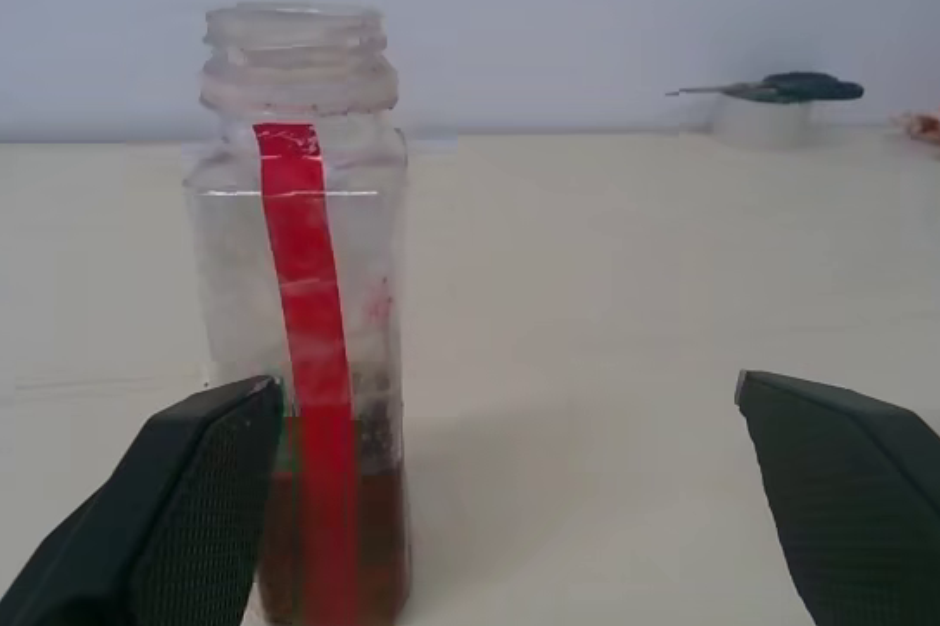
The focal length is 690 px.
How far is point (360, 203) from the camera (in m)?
0.135
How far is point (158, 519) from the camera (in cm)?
6.3
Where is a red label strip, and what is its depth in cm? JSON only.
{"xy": [294, 199], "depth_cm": 13.0}
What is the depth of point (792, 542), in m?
0.088
